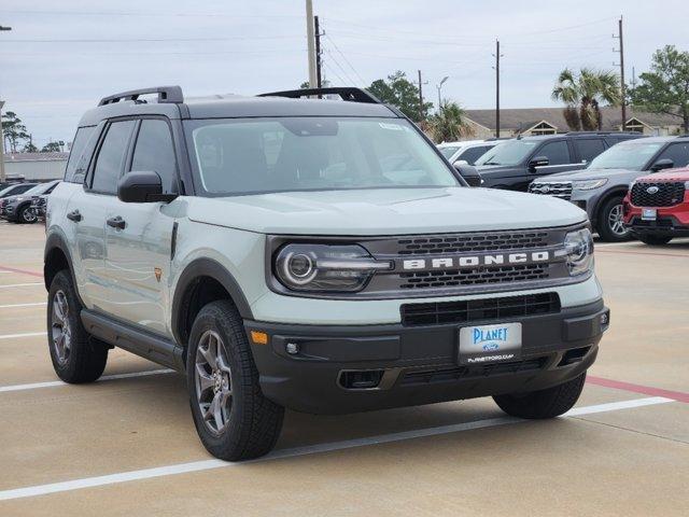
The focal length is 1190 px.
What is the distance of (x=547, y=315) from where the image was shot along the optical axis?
5.67 metres

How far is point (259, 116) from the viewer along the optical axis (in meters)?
6.86

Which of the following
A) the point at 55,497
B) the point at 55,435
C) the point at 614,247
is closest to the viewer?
the point at 55,497

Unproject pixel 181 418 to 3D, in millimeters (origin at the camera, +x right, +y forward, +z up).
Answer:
(-951, 6965, -932)

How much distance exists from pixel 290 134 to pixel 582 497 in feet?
9.14

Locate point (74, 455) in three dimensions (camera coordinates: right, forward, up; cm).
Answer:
(-138, 609, -100)

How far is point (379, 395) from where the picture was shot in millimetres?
5473

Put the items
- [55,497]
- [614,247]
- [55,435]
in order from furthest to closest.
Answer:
[614,247]
[55,435]
[55,497]

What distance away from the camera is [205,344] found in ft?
19.6

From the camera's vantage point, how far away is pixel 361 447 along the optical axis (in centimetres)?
607

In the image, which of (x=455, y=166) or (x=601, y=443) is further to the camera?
(x=455, y=166)

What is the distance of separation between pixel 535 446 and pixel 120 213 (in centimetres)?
283

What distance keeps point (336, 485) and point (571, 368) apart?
1.37 metres

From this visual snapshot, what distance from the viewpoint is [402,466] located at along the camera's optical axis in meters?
5.66

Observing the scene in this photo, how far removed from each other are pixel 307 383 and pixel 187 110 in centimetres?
210

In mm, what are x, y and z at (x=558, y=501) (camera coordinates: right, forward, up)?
(897, 5012, -1018)

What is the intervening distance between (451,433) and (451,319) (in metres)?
1.05

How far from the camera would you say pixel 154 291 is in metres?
6.60

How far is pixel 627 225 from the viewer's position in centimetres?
1870

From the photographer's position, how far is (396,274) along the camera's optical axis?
544 cm

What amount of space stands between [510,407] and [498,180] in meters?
16.8

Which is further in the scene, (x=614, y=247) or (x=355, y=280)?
(x=614, y=247)
